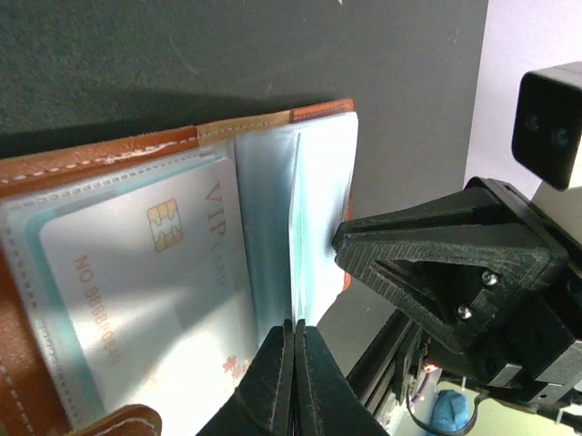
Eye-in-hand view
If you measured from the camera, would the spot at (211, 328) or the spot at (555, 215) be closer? the spot at (211, 328)
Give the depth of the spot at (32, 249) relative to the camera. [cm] 6.7cm
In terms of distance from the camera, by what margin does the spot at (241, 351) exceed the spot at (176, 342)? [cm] 2.8cm
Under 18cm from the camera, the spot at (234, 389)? yes
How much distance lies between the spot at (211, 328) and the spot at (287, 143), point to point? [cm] 6.5cm
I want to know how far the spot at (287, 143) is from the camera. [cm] 12.0cm
